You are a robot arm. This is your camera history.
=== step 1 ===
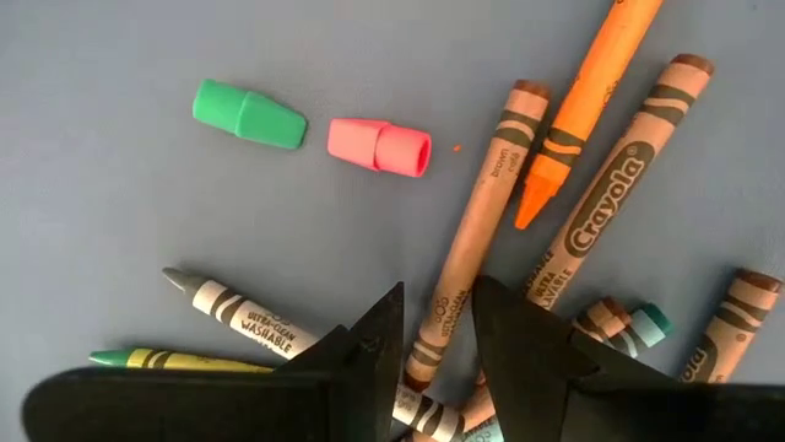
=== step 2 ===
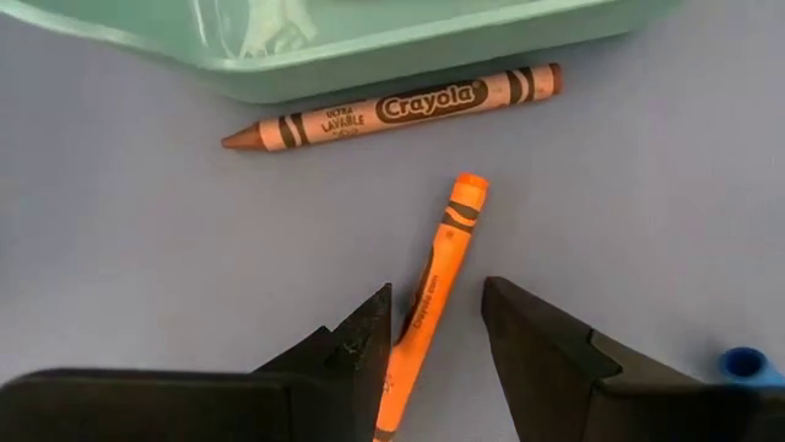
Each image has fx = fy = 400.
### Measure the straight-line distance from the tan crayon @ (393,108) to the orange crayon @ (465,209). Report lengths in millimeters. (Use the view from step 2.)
31 millimetres

